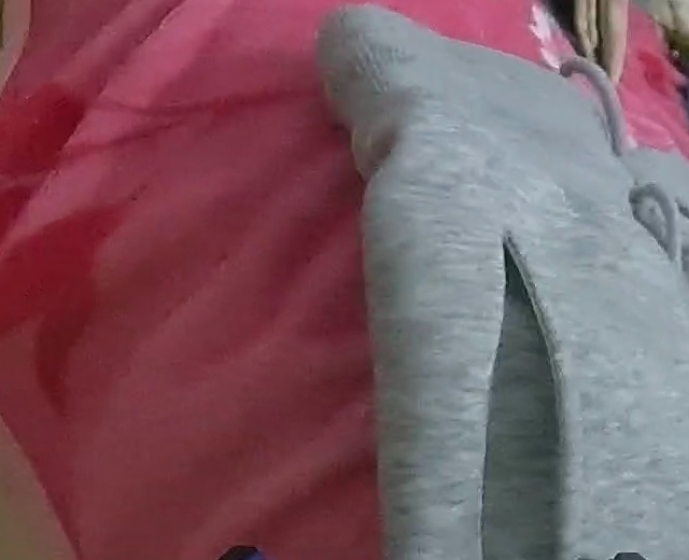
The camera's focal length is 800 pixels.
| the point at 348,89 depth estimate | 20.1 centimeters |
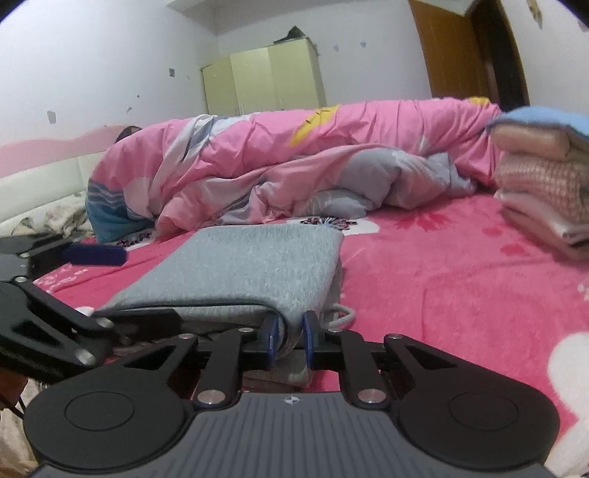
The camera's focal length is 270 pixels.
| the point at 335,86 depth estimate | 228.3 centimeters |
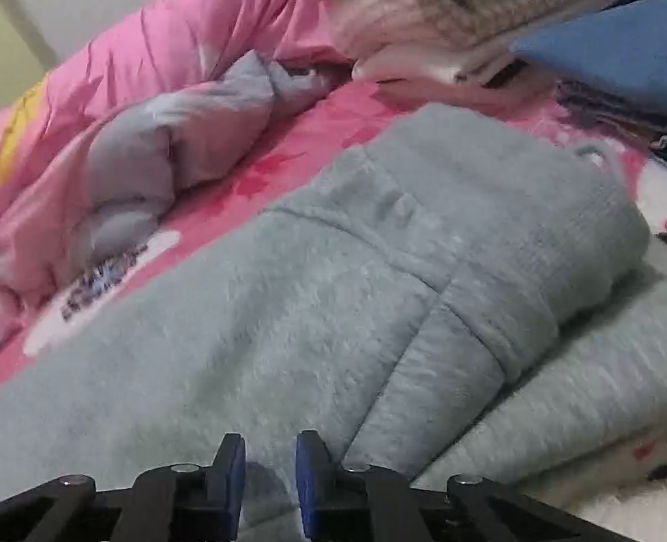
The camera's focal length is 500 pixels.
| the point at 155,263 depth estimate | 47.3 centimeters |
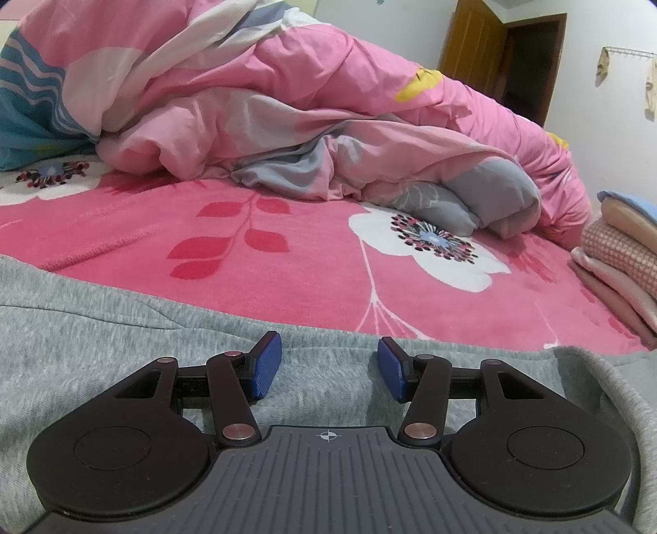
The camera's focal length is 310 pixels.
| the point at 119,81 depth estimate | 24.6 centimeters |
